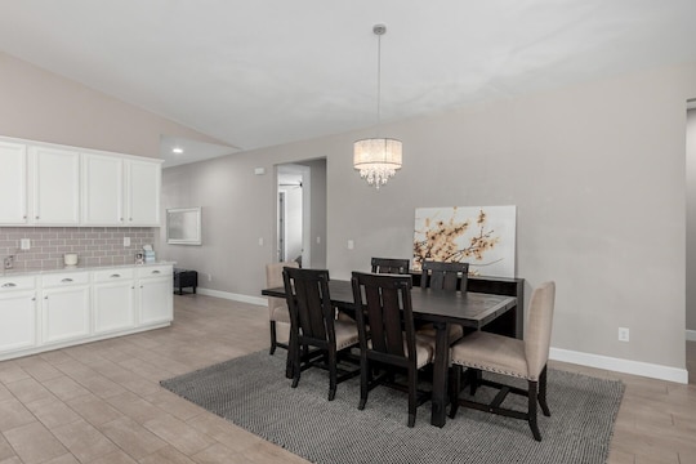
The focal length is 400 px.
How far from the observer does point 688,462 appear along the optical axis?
237 cm

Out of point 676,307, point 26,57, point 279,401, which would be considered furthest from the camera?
point 26,57

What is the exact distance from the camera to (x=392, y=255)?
524cm

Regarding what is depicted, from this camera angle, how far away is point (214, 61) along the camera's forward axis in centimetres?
413

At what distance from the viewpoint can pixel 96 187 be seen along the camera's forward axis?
4682 mm

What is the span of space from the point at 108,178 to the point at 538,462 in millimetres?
5074

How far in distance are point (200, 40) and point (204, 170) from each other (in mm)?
4165

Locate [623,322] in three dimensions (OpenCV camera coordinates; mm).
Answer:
(2532, 839, 3839)

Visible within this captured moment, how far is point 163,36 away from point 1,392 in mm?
3354

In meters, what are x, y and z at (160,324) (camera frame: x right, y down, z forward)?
(-2.42, 1.19, 5.09)

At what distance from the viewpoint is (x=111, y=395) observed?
121 inches

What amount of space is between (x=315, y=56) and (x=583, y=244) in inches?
125

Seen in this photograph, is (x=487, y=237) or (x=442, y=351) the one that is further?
(x=487, y=237)

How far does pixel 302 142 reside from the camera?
6.17 metres

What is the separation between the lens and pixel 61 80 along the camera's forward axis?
15.4 feet

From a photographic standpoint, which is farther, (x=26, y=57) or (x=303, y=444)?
(x=26, y=57)

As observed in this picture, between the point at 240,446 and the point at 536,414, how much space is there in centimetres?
192

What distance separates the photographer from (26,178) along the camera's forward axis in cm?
410

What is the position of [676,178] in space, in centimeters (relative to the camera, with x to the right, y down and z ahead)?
(282, -46, 361)

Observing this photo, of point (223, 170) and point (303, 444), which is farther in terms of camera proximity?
point (223, 170)

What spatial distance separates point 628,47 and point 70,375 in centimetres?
552

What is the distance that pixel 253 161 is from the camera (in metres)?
6.81

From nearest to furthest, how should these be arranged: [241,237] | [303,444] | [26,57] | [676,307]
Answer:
[303,444] < [676,307] < [26,57] < [241,237]
